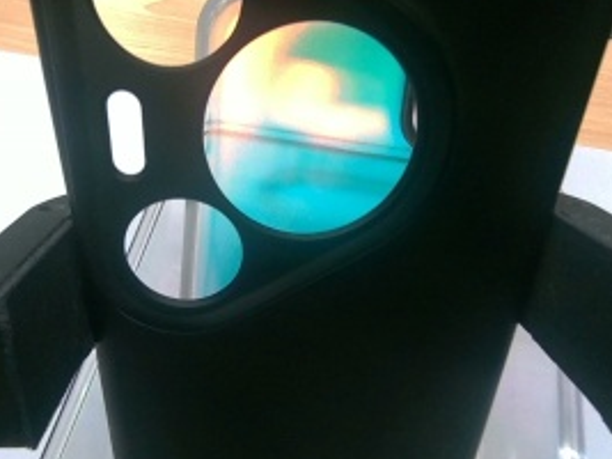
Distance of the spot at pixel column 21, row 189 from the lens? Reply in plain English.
The camera is separated from the spot at pixel column 21, row 189 by 0.211 m.
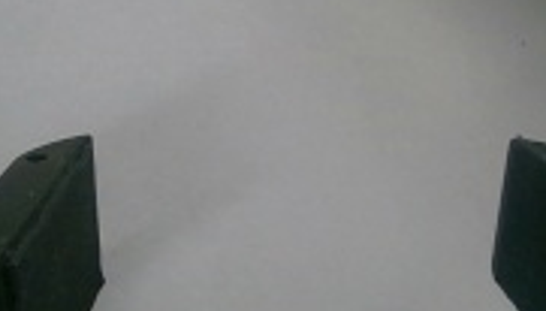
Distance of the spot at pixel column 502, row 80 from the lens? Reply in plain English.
The camera is separated from the spot at pixel column 502, row 80 by 0.241 m.
